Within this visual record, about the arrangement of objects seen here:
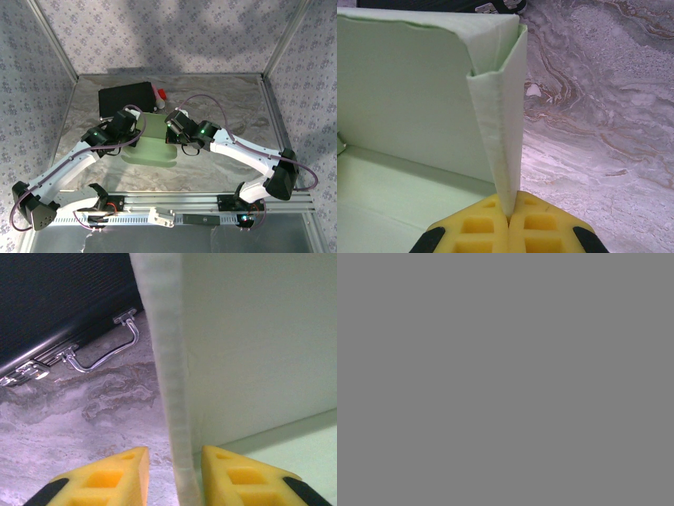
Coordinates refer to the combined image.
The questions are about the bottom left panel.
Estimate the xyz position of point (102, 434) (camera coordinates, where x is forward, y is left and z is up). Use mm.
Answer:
(286, 95, -76)

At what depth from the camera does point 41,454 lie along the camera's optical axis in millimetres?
286

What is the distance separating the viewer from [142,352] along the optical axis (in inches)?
12.09

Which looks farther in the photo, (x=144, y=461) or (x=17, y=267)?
(x=17, y=267)

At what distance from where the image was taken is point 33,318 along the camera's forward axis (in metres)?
0.258

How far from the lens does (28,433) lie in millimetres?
294

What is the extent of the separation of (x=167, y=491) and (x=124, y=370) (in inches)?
6.84

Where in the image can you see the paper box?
[252,342]

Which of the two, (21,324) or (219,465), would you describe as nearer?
(219,465)

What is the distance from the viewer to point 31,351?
0.255 metres

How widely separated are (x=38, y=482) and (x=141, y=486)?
0.926 feet

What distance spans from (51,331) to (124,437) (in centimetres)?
16.5

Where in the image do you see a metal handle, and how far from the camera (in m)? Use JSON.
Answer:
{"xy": [107, 356], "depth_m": 0.299}

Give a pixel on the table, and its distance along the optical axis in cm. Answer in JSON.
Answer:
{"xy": [79, 427], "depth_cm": 29.0}

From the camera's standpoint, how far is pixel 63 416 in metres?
0.295

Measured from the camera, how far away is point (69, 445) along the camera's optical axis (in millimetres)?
286

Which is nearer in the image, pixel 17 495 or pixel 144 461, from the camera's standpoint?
pixel 144 461

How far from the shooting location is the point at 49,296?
263mm

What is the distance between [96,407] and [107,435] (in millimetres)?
43

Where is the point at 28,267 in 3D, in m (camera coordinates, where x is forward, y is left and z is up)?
(0.273, 0.191, 0.149)
